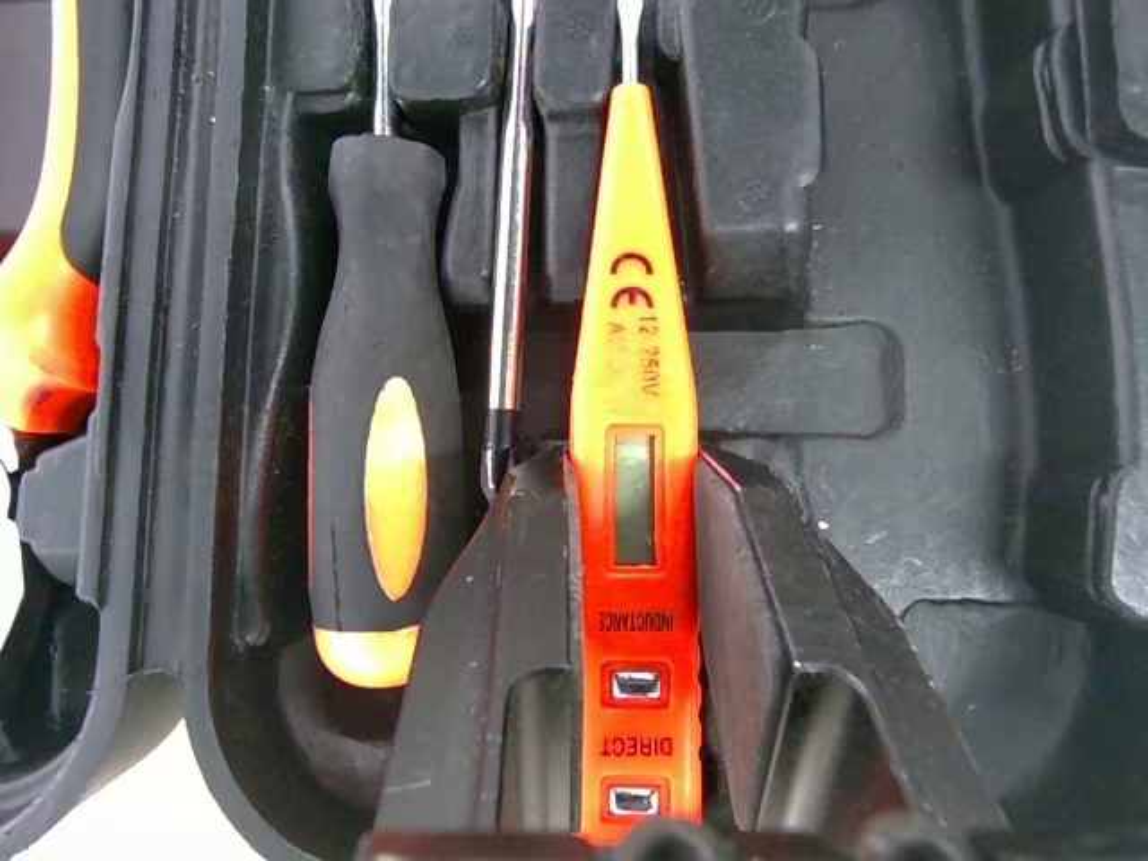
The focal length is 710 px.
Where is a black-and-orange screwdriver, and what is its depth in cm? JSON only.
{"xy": [372, 485], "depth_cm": 10.0}
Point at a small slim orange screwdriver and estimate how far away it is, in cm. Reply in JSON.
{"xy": [623, 343], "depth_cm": 9.3}
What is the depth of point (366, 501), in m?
0.100
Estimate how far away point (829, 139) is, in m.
0.117
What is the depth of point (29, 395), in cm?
10.7
